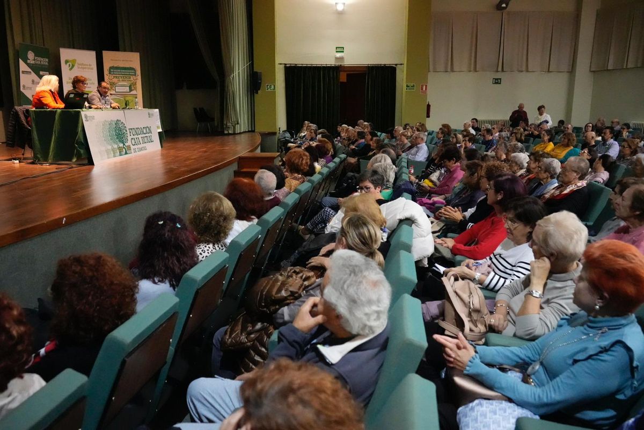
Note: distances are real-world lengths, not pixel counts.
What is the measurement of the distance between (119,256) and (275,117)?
378 inches

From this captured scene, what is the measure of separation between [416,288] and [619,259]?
1.32 m

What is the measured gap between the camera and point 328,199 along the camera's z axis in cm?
504

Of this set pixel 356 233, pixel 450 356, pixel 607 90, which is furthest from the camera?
pixel 607 90

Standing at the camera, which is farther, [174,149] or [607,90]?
[607,90]

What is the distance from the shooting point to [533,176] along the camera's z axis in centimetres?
477

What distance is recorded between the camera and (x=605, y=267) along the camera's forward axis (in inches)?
58.9

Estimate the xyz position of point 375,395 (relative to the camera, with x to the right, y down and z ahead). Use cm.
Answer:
(15, 52, 139)

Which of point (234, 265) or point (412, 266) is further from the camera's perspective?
point (234, 265)

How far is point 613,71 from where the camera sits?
12984 millimetres

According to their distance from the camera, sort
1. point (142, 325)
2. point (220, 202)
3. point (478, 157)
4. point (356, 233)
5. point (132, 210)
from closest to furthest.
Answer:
point (142, 325) → point (356, 233) → point (220, 202) → point (132, 210) → point (478, 157)

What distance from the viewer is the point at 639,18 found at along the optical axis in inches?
464

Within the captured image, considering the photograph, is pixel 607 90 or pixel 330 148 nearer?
pixel 330 148

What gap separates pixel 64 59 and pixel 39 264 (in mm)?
8337

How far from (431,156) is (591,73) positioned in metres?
9.29

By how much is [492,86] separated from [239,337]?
13.9m

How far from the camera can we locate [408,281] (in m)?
1.78

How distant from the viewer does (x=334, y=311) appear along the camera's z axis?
1492mm

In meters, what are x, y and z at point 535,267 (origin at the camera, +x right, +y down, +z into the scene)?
(0.88, 0.22, 2.01)

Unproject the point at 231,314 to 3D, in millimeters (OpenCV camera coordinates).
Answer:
(-510, 561, 2748)

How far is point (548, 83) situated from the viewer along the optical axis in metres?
14.1

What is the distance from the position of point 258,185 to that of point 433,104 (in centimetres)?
1147

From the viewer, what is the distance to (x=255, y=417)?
2.74 ft
